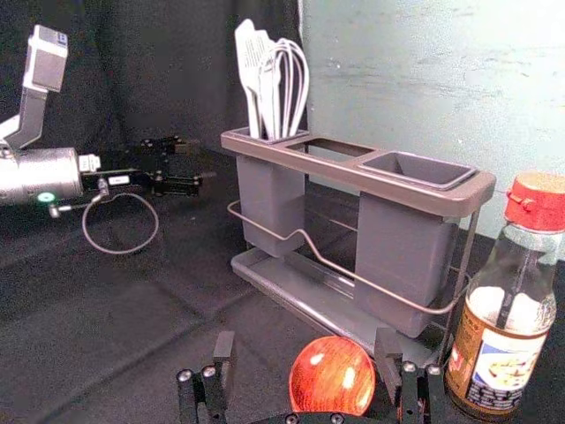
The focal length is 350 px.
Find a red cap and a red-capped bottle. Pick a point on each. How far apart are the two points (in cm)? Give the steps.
Red cap: pixel (536, 196), depth ≈ 17.5 cm
Red-capped bottle: pixel (508, 311), depth ≈ 19.9 cm
Difference across the image ≈ 6.5 cm
Depth difference = 19.9 − 17.5 = 2.4 cm
Distance = √(difference across the image² + depth difference²) = √(6.5² + 2.4²) = 6.9 cm
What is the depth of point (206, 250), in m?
0.45
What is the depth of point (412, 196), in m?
0.20
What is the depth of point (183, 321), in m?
0.34
